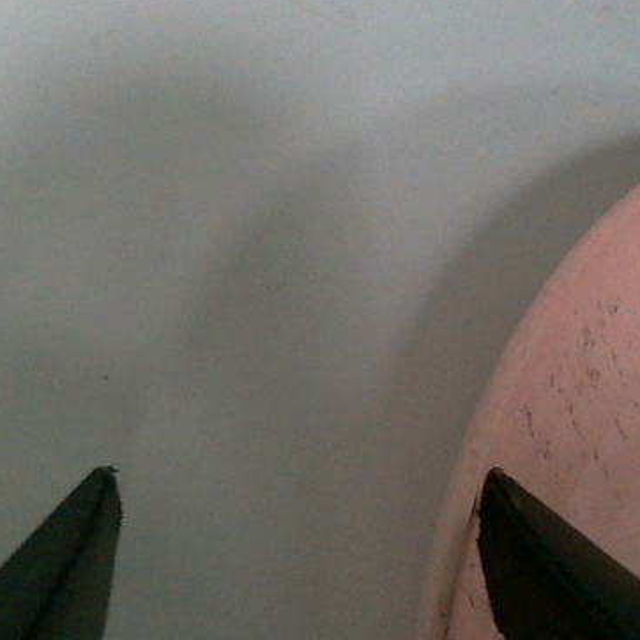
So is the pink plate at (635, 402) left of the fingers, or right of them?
right

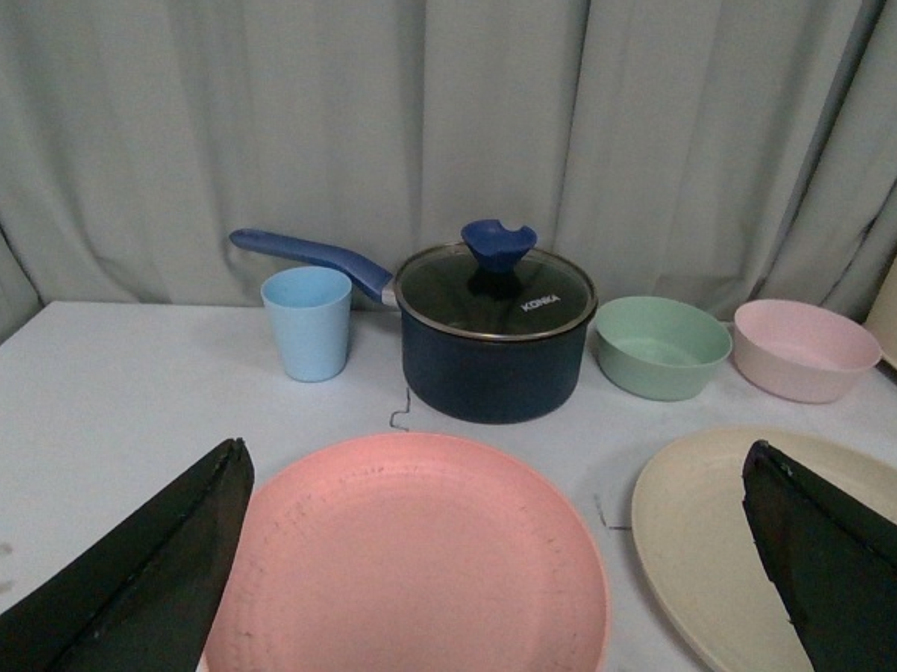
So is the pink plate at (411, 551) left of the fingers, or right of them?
left

